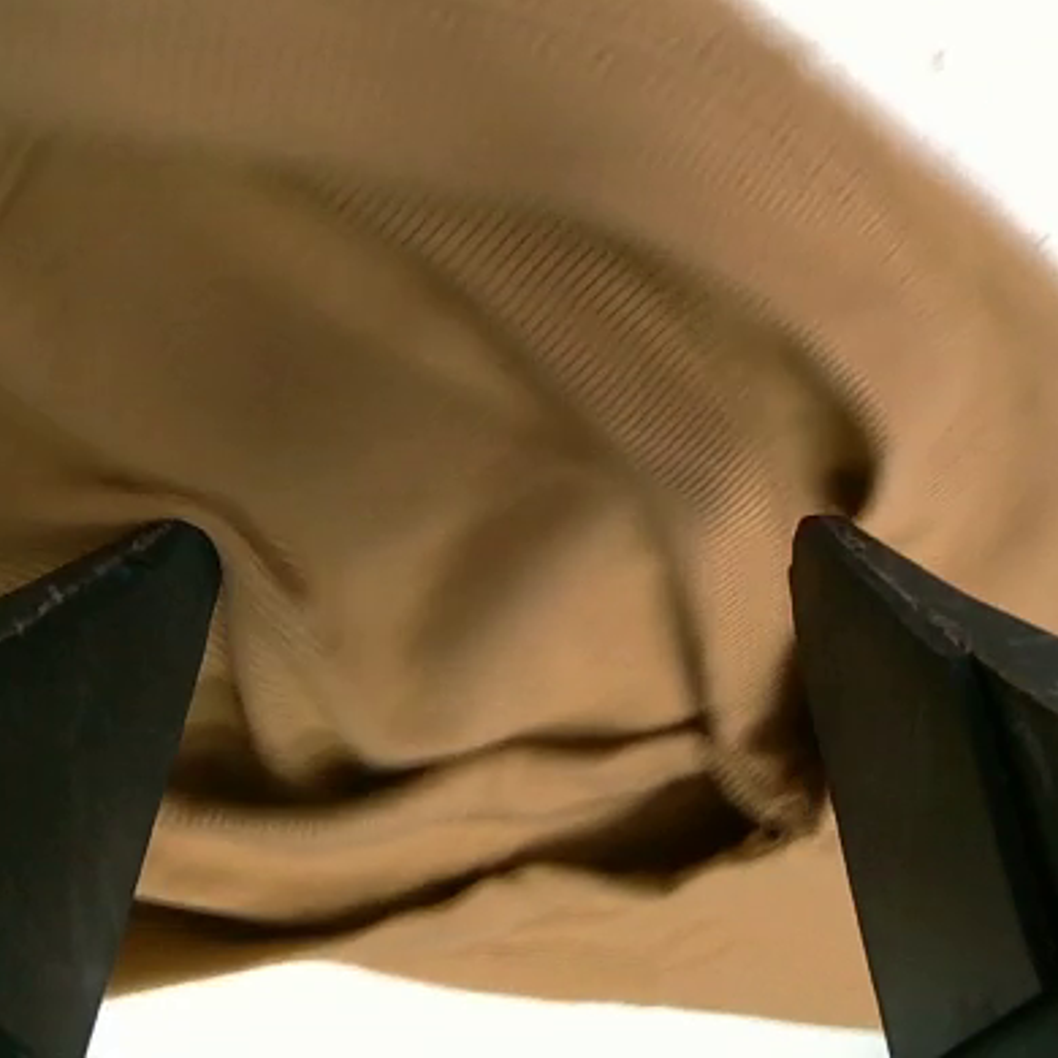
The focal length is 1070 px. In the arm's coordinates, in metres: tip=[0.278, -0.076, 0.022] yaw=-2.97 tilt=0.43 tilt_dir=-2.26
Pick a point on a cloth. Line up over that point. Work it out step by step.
Cloth: at (237, 150)
Spot straight below the gripper: (480, 506)
Gap right in the picture ≈ -0.027 m
Gap up in the picture ≈ 0.057 m
Picture right, in the arm's axes = (cos(yaw), sin(yaw)) = (cos(-2.97), sin(-2.97)) = (-0.985, -0.171)
Picture up, in the arm's axes = (-sin(yaw), cos(yaw)) = (0.171, -0.985)
Move = gap right × picture right + gap up × picture up = -0.027 × (-0.985, -0.171) + 0.057 × (0.171, -0.985) = (0.036, -0.052) m
Target = tip + move = (0.278, -0.076) + (0.036, -0.052) = (0.314, -0.128) m
Length of the move = √(0.036² + (-0.052)²) = 0.063 m
Lined up before moving (within 0.02 m)? 0.063 ≥ 0.02, so no
